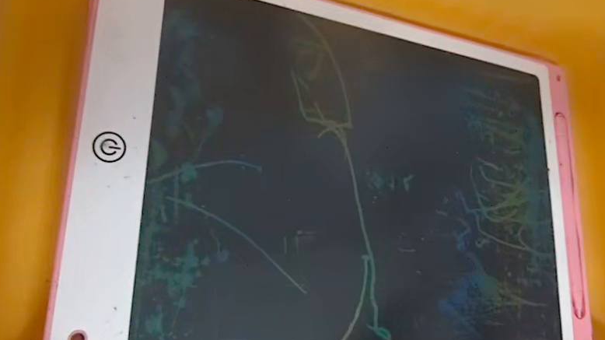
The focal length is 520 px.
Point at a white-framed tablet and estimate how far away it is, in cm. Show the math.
Location: (319, 201)
Opposite edges: (69, 168), (580, 240)
Span in pixels = √((580 − 69)² + (240 − 168)²) = 516 px
True span ≈ 28.0 cm
Depth = focal length × true span ÷ span in pixels = 520 × 28.0 ÷ 516 = 28.2 cm
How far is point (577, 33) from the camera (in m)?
0.341
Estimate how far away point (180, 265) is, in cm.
22.3
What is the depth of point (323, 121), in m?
0.268
